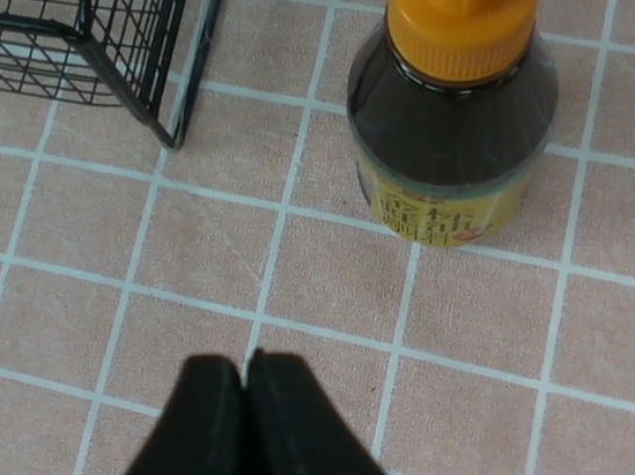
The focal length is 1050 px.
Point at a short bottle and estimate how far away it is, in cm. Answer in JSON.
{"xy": [450, 88], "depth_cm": 24.1}
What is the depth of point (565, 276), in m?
0.35
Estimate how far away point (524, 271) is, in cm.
35.5
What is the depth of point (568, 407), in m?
0.34
